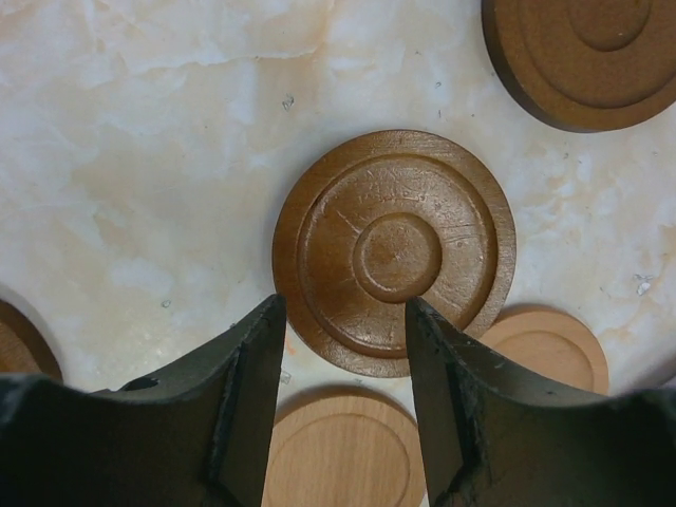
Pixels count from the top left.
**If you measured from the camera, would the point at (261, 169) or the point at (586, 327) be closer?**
The point at (261, 169).

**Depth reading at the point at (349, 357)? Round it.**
About 19 centimeters.

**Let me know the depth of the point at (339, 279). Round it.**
About 18 centimeters.

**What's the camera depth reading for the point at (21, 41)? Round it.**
About 15 centimeters.

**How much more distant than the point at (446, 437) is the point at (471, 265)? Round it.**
About 10 centimeters.

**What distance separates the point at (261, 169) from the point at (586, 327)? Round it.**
About 17 centimeters.

